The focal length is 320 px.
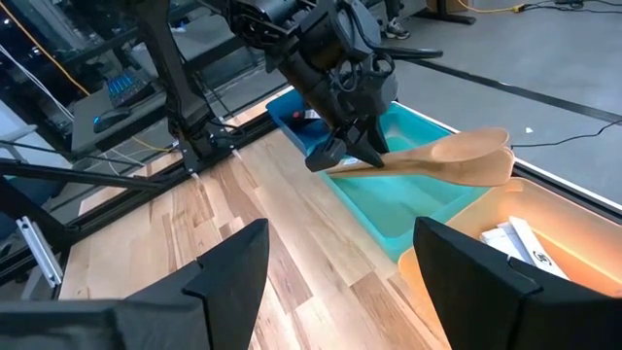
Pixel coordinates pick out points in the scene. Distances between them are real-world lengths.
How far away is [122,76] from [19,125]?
7.487 feet

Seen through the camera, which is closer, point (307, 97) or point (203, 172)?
point (307, 97)

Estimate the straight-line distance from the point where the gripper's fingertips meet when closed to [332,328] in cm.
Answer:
31.1

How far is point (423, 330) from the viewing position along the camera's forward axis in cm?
34.1

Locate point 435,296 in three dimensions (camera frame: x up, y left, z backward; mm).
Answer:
(-35, -34, -91)

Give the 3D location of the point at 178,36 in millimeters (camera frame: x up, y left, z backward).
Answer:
(598, 595, -1334)

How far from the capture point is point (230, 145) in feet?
2.426

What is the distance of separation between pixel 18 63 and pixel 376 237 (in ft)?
11.786

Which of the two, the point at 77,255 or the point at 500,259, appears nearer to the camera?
the point at 500,259

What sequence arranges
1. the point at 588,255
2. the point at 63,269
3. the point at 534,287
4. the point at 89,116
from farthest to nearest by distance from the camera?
the point at 89,116
the point at 63,269
the point at 588,255
the point at 534,287

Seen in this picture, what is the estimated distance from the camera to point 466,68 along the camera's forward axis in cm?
218.9

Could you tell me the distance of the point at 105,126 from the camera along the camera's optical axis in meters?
0.989

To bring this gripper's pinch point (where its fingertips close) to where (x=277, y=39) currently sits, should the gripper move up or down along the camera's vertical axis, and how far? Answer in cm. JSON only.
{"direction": "up", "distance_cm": 17.6}

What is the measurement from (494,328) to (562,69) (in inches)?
93.25

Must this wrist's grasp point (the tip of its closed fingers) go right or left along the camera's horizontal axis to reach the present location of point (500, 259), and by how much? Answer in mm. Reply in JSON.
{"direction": "right", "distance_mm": 33}

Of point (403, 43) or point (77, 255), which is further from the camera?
point (403, 43)

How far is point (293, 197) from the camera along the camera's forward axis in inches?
22.40

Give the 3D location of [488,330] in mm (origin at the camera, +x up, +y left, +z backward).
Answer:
(-34, -38, -69)

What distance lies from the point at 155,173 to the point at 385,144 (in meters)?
0.571

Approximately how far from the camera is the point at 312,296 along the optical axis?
414mm

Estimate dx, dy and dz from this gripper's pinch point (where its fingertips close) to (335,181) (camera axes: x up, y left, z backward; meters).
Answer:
(0.010, -0.022, -0.456)

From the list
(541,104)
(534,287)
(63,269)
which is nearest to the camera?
(534,287)

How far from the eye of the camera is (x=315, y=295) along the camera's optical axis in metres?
0.413

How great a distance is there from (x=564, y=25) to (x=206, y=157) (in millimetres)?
2650

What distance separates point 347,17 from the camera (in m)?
0.335

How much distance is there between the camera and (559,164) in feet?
4.517

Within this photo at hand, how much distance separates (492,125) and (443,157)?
4.972 feet
